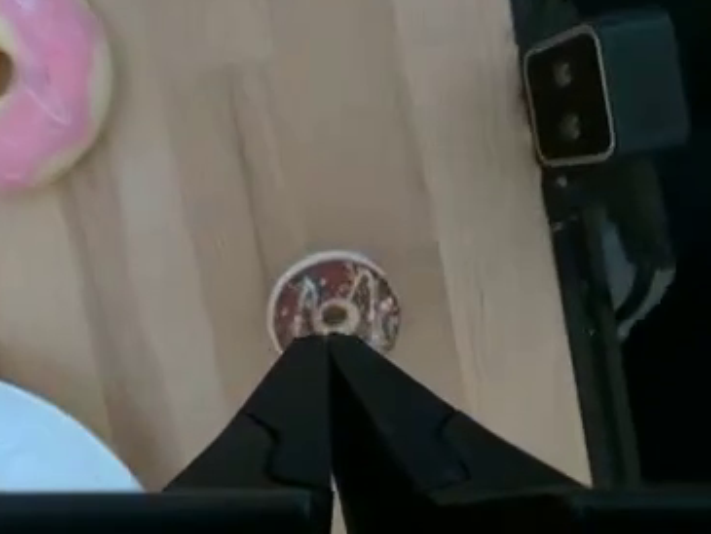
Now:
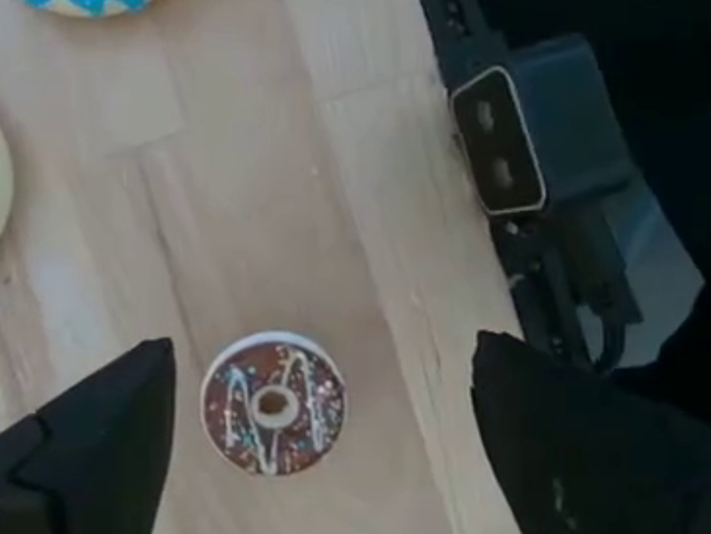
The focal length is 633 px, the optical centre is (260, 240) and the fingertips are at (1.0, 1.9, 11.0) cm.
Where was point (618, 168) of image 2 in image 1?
[677, 130]
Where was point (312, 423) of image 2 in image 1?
[372, 334]
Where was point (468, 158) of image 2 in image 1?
[533, 113]
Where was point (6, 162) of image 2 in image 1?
[109, 70]
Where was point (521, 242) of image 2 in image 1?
[567, 194]
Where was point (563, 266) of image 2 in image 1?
[607, 215]
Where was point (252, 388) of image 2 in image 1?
[321, 299]
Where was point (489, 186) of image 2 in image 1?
[553, 138]
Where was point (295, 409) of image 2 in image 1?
[355, 321]
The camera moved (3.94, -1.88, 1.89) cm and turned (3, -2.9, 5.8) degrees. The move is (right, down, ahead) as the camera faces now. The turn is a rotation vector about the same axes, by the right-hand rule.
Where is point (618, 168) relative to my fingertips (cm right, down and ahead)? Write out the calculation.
Match in image 1: (677, 130)
Lens distortion: small
Without the rotation = (677, 130) rotated by (-3, 2.9, -5.8) degrees = (708, 116)
Disparity in x = 708 - 618 = 90 px
Pixels from centre = 708 - 260 = 448 px
Depth = (focal length · move right - pixels from centre · move ahead) / disparity = (633 · 3.94 - 448 · 1.89) / 90 = (2494.02 - 846.72) / 90 = 1647.3 / 90 = 18.3 cm
Right of the camera = (x - centre x) · depth / focal length = (618 - 260) · 18.3 / 633 = 10.3 cm
Down from the camera = (y - centre y) · depth / focal length = (168 - 240) · 18.3 / 633 = -2.1 cm
From the fingertips = (right, down, depth) - fingertips = (10.3, -2.1, 18.3) - (1.0, 1.9, 11.0) = (9.3, -4.0, 7.3) cm
Between the fingers? no
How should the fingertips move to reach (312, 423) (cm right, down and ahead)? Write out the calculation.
Match in image 1: (372, 334)
Lens distortion: small
Without the rotation = (372, 334) rotated by (-3, 2.9, -5.8) degrees = (417, 356)
Disparity in x = 417 - 312 = 105 px
Pixels from centre = 417 - 260 = 157 px
Depth = (focal length · move right - pixels from centre · move ahead) / disparity = (633 · 3.94 - 157 · 1.89) / 105 = (2494.02 - 296.73) / 105 = 2197.29 / 105 = 20.9 cm
Right of the camera = (x - centre x) · depth / focal length = (312 - 260) · 20.9 / 633 = 1.7 cm
Down from the camera = (y - centre y) · depth / focal length = (423 - 240) · 20.9 / 633 = 6.0 cm
From the fingertips = (right, down, depth) - fingertips = (1.7, 6.0, 20.9) - (1.0, 1.9, 11.0) = (0.7, 4.1, 9.9) cm
Between the fingers? no
